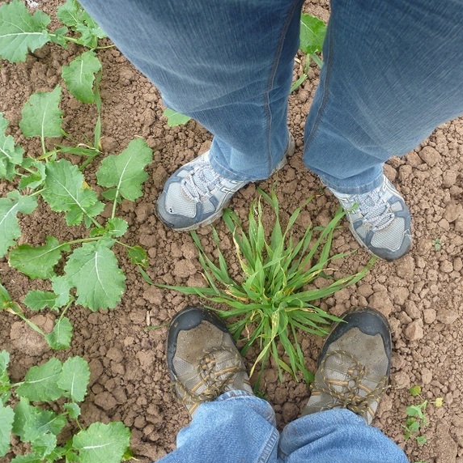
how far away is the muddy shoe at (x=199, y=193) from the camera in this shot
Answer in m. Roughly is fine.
0.92 metres
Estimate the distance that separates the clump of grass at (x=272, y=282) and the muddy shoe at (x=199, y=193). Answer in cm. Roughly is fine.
19 centimetres
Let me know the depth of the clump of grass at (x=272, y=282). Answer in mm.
919 millimetres
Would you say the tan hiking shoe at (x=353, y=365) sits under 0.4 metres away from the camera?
No
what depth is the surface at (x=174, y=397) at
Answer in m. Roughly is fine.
0.95 metres
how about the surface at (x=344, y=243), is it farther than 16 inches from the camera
Yes
